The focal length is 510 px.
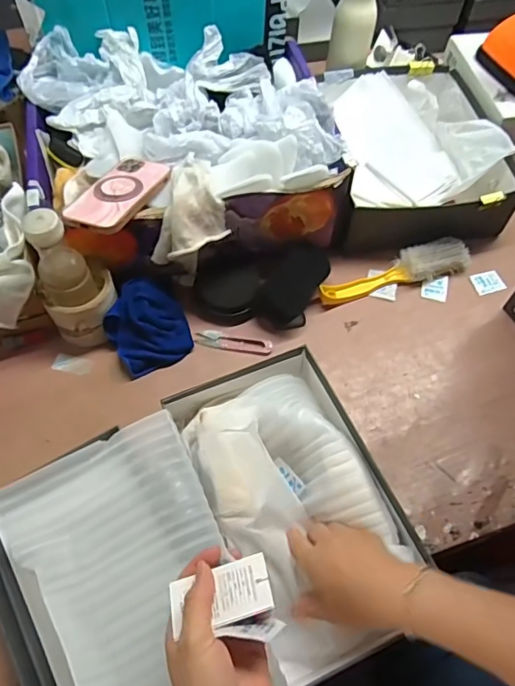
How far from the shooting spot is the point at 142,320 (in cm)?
64.1

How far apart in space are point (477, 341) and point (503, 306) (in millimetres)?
68

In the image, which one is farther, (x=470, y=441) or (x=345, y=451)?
(x=470, y=441)

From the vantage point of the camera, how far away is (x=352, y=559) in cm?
42.9

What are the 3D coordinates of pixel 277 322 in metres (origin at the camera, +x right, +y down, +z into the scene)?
(0.026, -0.028, 0.684)

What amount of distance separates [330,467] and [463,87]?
66.6 centimetres

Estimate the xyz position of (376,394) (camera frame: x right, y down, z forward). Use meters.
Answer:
(0.152, 0.066, 0.650)

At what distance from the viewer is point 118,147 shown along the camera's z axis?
0.673 metres

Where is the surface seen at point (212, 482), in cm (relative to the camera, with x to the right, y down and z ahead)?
(-4.5, 13.9, 49.8)

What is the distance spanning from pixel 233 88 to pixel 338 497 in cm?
53.2

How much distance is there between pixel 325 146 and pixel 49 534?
1.757ft

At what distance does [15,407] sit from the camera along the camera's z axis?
2.118ft

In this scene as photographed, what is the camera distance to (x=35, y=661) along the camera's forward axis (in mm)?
483

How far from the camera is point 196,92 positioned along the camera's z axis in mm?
657

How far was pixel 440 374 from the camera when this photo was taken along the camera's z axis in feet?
2.172

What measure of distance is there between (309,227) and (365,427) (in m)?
0.289

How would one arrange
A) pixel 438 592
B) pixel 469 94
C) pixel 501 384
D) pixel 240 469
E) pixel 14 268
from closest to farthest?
1. pixel 438 592
2. pixel 240 469
3. pixel 14 268
4. pixel 501 384
5. pixel 469 94

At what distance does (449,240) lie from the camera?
0.755 meters

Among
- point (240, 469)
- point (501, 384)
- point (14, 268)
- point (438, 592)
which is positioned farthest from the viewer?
point (501, 384)

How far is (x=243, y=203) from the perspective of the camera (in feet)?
2.098

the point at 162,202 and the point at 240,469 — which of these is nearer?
the point at 240,469

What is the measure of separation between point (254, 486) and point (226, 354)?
0.206 meters
